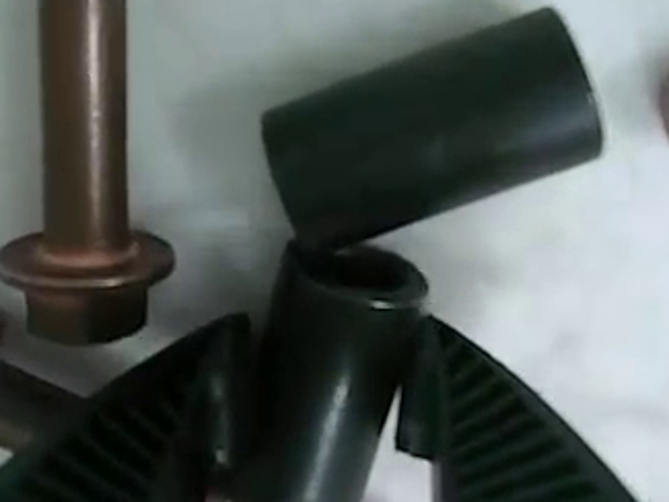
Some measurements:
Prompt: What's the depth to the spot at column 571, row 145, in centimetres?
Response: 11.4cm.

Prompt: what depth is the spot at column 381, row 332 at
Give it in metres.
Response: 0.125m.

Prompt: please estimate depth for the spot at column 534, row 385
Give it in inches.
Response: 5.6in.

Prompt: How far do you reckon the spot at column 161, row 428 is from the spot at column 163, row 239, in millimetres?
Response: 33mm.

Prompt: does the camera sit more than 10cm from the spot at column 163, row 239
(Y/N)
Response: Y.

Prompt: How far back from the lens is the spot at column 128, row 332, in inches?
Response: 5.0in.

